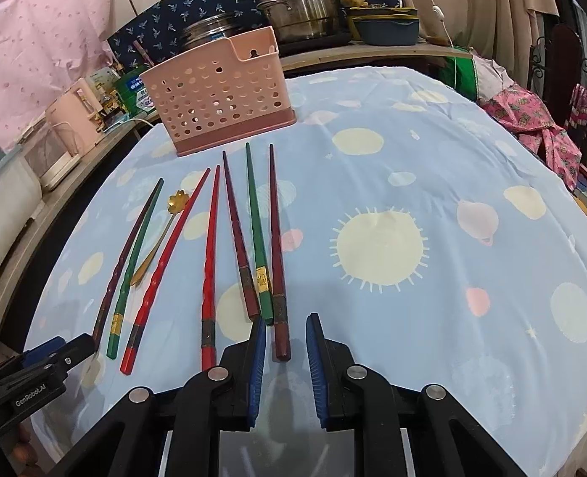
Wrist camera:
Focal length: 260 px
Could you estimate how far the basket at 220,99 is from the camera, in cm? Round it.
The camera is 30 centimetres from the basket at 220,99.
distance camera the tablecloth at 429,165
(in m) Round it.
0.21 metres from the camera.
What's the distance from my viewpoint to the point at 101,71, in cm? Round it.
Somewhere near 86 centimetres.
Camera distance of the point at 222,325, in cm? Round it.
Depth: 15 centimetres.
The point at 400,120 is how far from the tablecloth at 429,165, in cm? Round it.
It's about 10 centimetres.
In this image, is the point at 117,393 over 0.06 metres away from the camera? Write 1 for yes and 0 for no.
1
